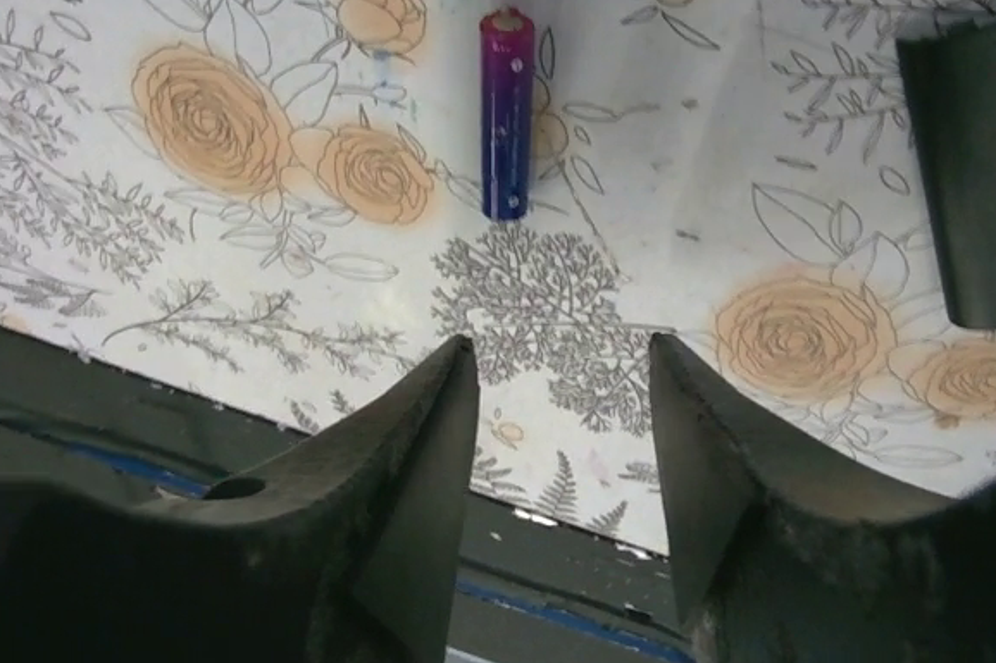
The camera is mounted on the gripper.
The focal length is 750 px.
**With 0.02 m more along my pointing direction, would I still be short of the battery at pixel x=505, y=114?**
Yes.

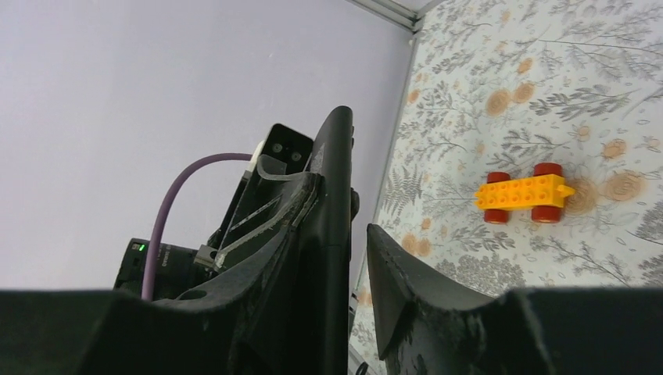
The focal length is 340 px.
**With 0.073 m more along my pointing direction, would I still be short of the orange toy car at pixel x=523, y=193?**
Yes.

